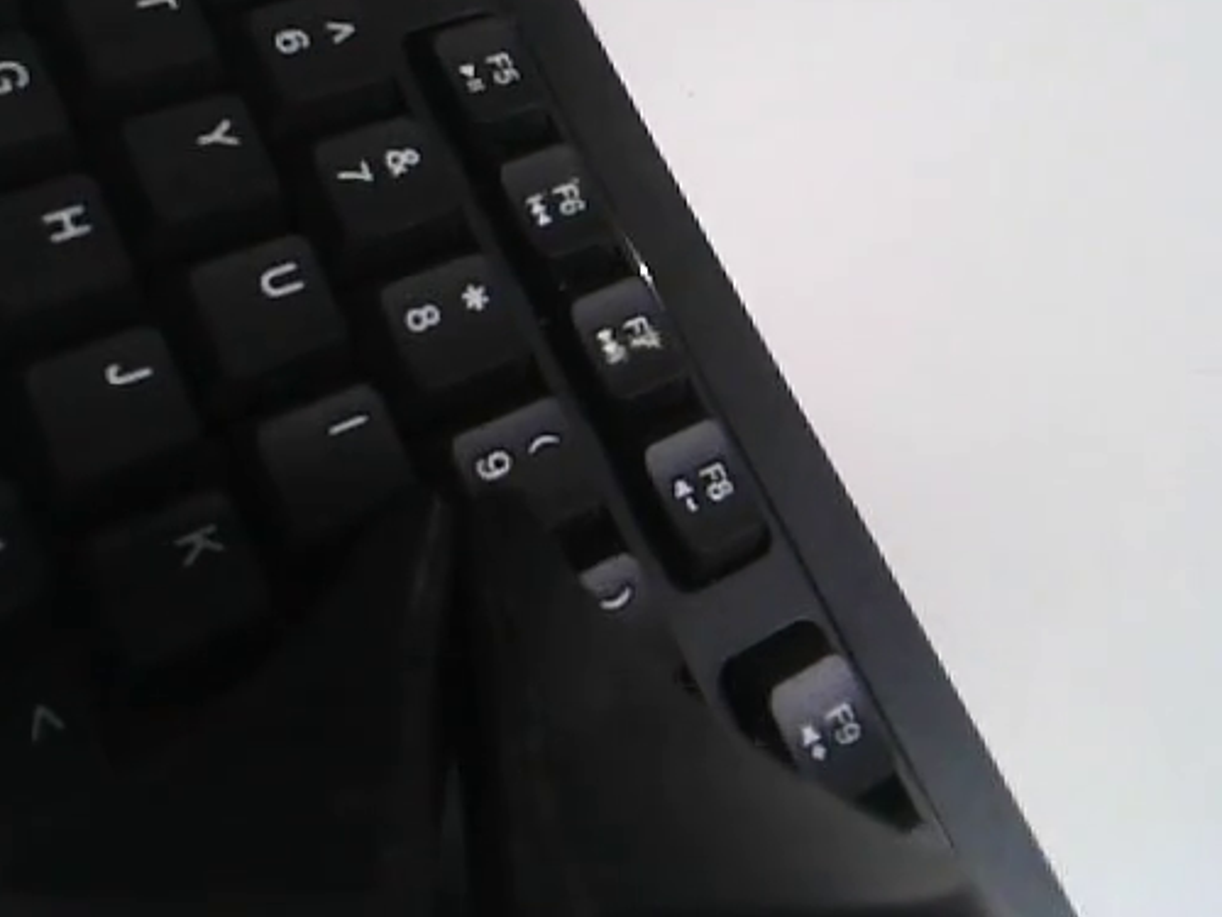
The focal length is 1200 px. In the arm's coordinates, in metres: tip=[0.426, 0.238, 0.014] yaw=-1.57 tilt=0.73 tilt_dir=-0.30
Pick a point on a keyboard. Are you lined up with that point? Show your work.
Keyboard: at (167, 184)
Going straight down, the gripper lands at: (438, 649)
Offset right in the picture ≈ -0.032 m
Offset up in the picture ≈ 0.049 m
Picture right, in the arm's axes = (cos(yaw), sin(yaw)) = (cos(-1.57), sin(-1.57)) = (0.001, -1.000)
Picture up, in the arm's axes = (-sin(yaw), cos(yaw)) = (1.000, 0.001)
Move = offset right × picture right + offset up × picture up = -0.032 × (0.001, -1.000) + 0.049 × (1.000, 0.001) = (0.049, 0.032) m
Target = tip + move = (0.426, 0.238) + (0.049, 0.032) = (0.475, 0.270) m
Distance to move = √(0.049² + 0.032²) = 0.059 m
Lined up (within 0.02 m)? 0.059 ≥ 0.02, so no
